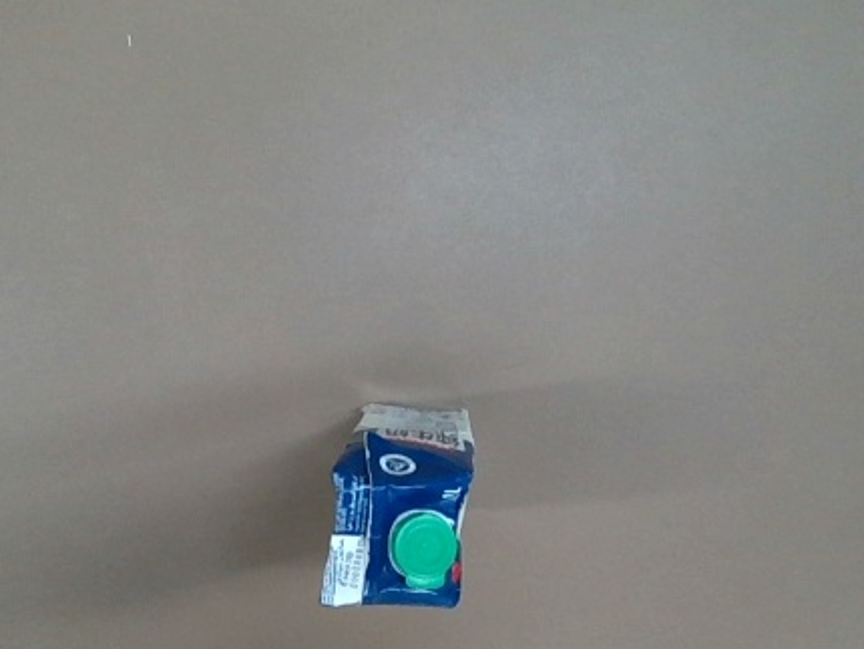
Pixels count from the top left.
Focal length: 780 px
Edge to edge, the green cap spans 3 cm.
